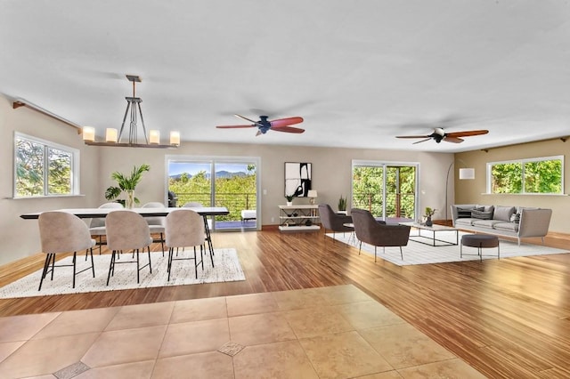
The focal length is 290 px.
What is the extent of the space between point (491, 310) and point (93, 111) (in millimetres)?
6301

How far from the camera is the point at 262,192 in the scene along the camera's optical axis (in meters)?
8.59

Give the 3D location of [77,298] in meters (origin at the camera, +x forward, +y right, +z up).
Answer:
(3.17, -2.30, -1.21)

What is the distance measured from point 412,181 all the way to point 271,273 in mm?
7610

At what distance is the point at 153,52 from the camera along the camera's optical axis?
9.18ft

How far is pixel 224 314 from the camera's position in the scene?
2.73m

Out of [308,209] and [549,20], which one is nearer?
[549,20]

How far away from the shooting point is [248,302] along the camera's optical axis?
3008 millimetres

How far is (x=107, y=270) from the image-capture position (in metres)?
4.14

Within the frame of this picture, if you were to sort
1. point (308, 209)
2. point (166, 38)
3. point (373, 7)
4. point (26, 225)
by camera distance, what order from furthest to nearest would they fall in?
point (308, 209), point (26, 225), point (166, 38), point (373, 7)

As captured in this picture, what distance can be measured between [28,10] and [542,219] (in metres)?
8.64

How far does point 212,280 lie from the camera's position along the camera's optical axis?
376 cm

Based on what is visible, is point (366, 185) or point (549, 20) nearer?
point (549, 20)

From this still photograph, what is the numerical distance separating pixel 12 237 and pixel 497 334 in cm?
645

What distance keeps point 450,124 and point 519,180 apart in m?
4.33

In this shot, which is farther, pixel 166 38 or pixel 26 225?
pixel 26 225

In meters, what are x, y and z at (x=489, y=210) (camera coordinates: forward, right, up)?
(7.32, 5.25, -0.54)

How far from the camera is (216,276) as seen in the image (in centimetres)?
394

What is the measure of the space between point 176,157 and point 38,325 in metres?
5.86

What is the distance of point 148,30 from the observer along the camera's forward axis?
243 cm

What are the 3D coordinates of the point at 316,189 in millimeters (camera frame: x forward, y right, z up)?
(9031, 1000, 14)

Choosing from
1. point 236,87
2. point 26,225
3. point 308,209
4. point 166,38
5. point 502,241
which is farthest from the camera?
point 308,209

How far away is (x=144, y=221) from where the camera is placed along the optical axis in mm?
3646
